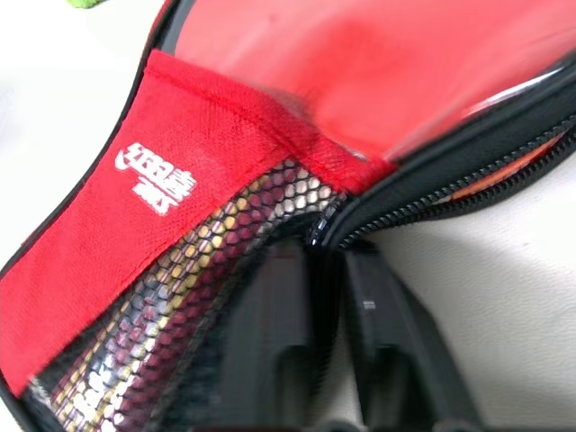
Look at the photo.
How far does the surface at column 85, row 361 lie from the point of view of this shot?
[A] 1 centimetre
[B] 3 centimetres
[C] 5 centimetres
[D] 9 centimetres
=> D
From this vantage point, how far off is the surface at column 541, row 334?
[A] 14 centimetres
[B] 9 centimetres
[C] 6 centimetres
=> B
Which is closer to where the photo was taken from, the surface at column 504, row 124 or the surface at column 251, row 83?
[A] the surface at column 251, row 83
[B] the surface at column 504, row 124
=> B
What's the depth of the surface at column 323, row 271 in this frame?
[A] 12 centimetres
[B] 6 centimetres
[C] 9 centimetres
=> C
